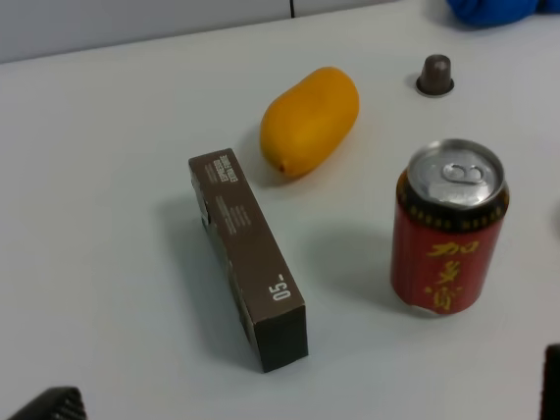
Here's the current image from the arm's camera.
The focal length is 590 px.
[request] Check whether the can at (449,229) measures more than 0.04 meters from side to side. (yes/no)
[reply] yes
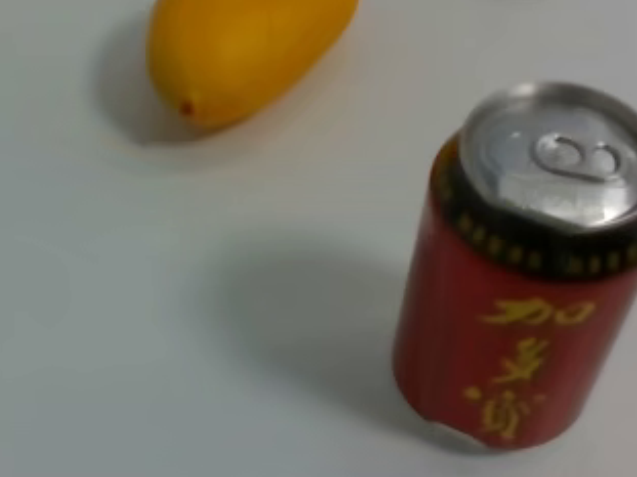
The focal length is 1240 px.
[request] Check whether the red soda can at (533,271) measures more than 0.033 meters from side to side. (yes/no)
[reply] yes
